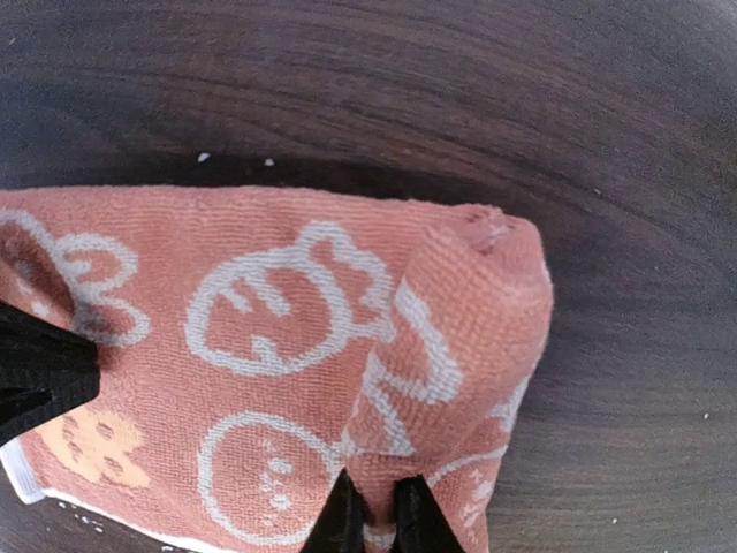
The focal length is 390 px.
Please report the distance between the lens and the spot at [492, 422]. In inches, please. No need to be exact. 3
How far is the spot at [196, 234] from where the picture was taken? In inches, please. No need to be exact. 3
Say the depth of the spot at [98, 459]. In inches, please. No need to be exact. 4
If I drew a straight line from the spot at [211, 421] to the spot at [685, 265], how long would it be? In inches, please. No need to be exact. 7
